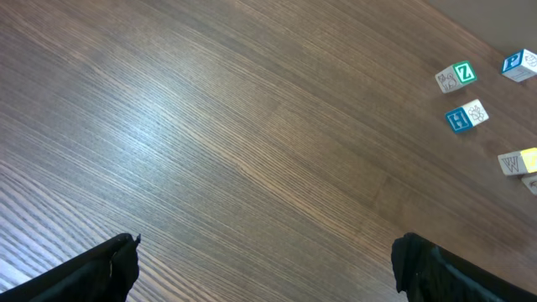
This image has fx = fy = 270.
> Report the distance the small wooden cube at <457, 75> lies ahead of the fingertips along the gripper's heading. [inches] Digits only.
11.9
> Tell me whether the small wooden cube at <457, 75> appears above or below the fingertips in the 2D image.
above
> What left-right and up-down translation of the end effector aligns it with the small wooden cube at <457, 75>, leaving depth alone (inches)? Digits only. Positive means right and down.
10.0, -0.1
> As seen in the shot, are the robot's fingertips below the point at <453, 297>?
no
